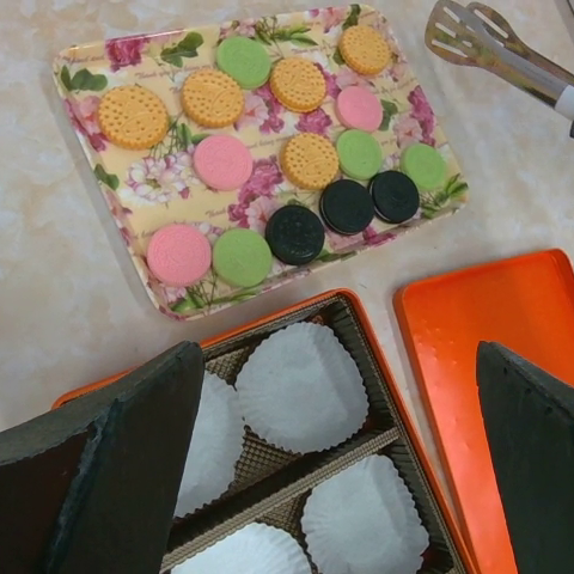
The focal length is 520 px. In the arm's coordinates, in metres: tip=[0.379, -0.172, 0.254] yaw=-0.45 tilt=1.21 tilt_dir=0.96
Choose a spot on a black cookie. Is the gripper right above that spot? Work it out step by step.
Black cookie: pixel (295, 232)
Spot straight below the gripper: (208, 410)
Gap right in the picture ≈ 0.052 m
Gap up in the picture ≈ 0.133 m
Picture right, in the arm's axes = (cos(yaw), sin(yaw)) = (cos(-0.45), sin(-0.45)) = (0.900, -0.435)
Picture up, in the arm's axes = (-sin(yaw), cos(yaw)) = (0.435, 0.900)
Move = gap right × picture right + gap up × picture up = 0.052 × (0.900, -0.435) + 0.133 × (0.435, 0.900) = (0.105, 0.097) m
Target = tip + move = (0.379, -0.172) + (0.105, 0.097) = (0.484, -0.075) m
Distance to move = √(0.105² + 0.097²) = 0.143 m
Lined up (within 0.02 m)? 0.143 ≥ 0.02, so no
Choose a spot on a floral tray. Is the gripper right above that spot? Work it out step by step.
Floral tray: pixel (158, 196)
Spot straight below the gripper: (208, 410)
Gap right in the picture ≈ -0.049 m
Gap up in the picture ≈ 0.148 m
Picture right, in the arm's axes = (cos(yaw), sin(yaw)) = (cos(-0.45), sin(-0.45)) = (0.900, -0.435)
Picture up, in the arm's axes = (-sin(yaw), cos(yaw)) = (0.435, 0.900)
Move = gap right × picture right + gap up × picture up = -0.049 × (0.900, -0.435) + 0.148 × (0.435, 0.900) = (0.020, 0.155) m
Target = tip + move = (0.379, -0.172) + (0.020, 0.155) = (0.399, -0.017) m
Distance to move = √(0.020² + 0.155²) = 0.156 m
Lined up (within 0.02 m)? 0.156 ≥ 0.02, so no
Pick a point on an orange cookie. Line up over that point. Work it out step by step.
Orange cookie: pixel (211, 92)
Spot straight below the gripper: (208, 410)
Gap right in the picture ≈ -0.021 m
Gap up in the picture ≈ 0.236 m
Picture right, in the arm's axes = (cos(yaw), sin(yaw)) = (cos(-0.45), sin(-0.45)) = (0.900, -0.435)
Picture up, in the arm's axes = (-sin(yaw), cos(yaw)) = (0.435, 0.900)
Move = gap right × picture right + gap up × picture up = -0.021 × (0.900, -0.435) + 0.236 × (0.435, 0.900) = (0.084, 0.222) m
Target = tip + move = (0.379, -0.172) + (0.084, 0.222) = (0.463, 0.050) m
Distance to move = √(0.084² + 0.222²) = 0.237 m
Lined up already (within 0.02 m)? 0.237 ≥ 0.02, so no
